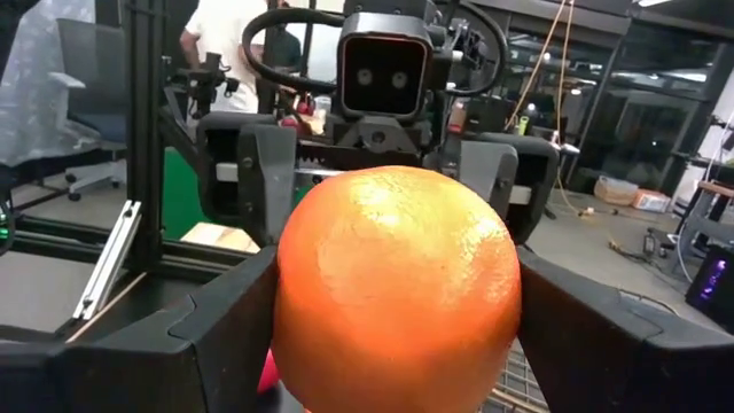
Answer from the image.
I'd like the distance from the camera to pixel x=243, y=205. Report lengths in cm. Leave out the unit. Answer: 17.8
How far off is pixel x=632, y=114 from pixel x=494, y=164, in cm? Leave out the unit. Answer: 577.3
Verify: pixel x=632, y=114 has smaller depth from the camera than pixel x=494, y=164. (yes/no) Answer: No
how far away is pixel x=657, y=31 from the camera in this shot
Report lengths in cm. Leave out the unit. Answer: 445.2
